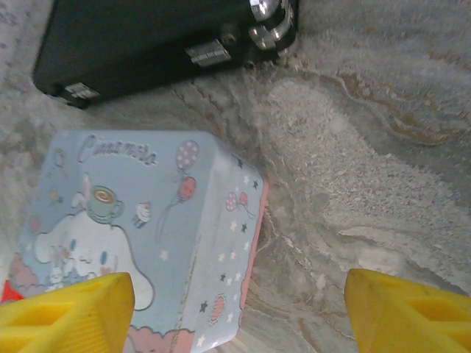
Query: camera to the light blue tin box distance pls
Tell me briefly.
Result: Depth: 6.0in.
